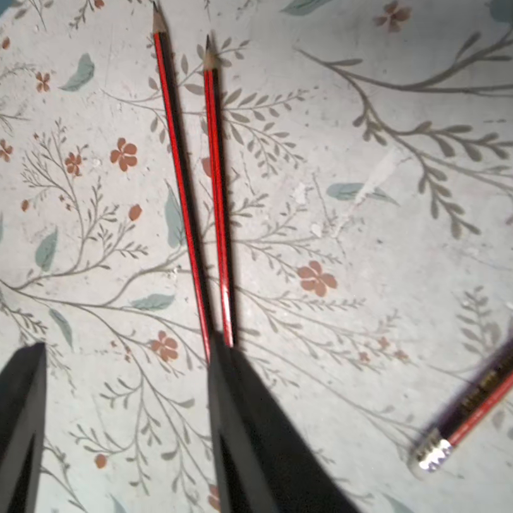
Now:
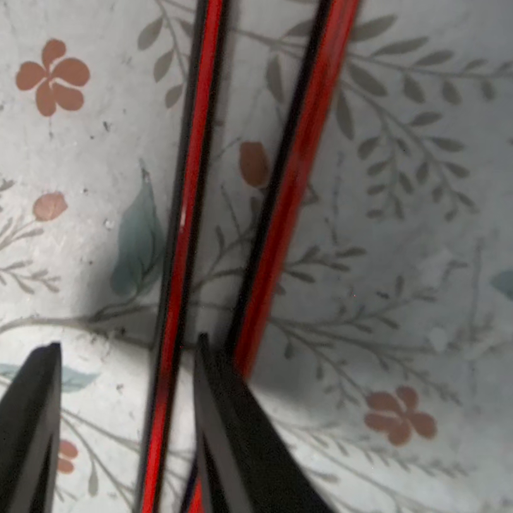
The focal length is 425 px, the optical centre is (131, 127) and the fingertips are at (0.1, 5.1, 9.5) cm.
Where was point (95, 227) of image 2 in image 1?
[155, 216]
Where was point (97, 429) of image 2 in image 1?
[182, 327]
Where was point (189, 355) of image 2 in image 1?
[210, 272]
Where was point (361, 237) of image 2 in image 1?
[264, 188]
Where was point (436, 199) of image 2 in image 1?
[287, 160]
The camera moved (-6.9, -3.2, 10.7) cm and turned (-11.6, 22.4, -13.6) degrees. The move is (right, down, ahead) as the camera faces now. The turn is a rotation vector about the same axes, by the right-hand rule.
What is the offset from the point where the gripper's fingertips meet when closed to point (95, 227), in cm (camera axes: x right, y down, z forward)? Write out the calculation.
In image 1: (155, 216)
Lens distortion: small
Without the rotation = (155, 216) rotated by (11.6, -22.4, 13.6) degrees = (-27, 114)
Shift in x = -27 - 95 = -122 px
Pixels from centre = -27 - 131 = -158 px
Depth = (focal length * move right - pixels from centre * move ahead) / shift = (425 * (-6.9) - (-158) * 10.7) / (-122) = (-2932.5 - (-1690.6)) / (-122) = -1241.9 / (-122) = 10.2 cm
Right of the camera ~ -0.9 cm
Down from the camera ~ 2.2 cm
From the fingertips = (right, down, depth) - fingertips = (-0.9, 2.2, 10.2) - (0.1, 5.1, 9.5) = (-1.0, -2.9, 0.7) cm
Between the fingers? no
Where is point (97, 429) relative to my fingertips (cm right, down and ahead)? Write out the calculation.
In image 1: (182, 327)
Lens distortion: small
Without the rotation = (182, 327) rotated by (11.6, -22.4, 13.6) degrees = (-22, 223)
Shift in y = 223 - 429 = -206 px
Pixels from centre = 223 - 127 = 96 px
Depth = (focal length * move down - pixels from centre * move ahead) / shift = (425 * (-3.2) - 96 * 10.7) / (-206) = (-1360 - 1027.2) / (-206) = -2387.2 / (-206) = 11.6 cm
Right of the camera ~ -0.9 cm
Down from the camera ~ 7.7 cm
From the fingertips = (right, down, depth) - fingertips = (-0.9, 7.7, 11.6) - (0.1, 5.1, 9.5) = (-1.0, 2.6, 2.1) cm
Between the fingers? no
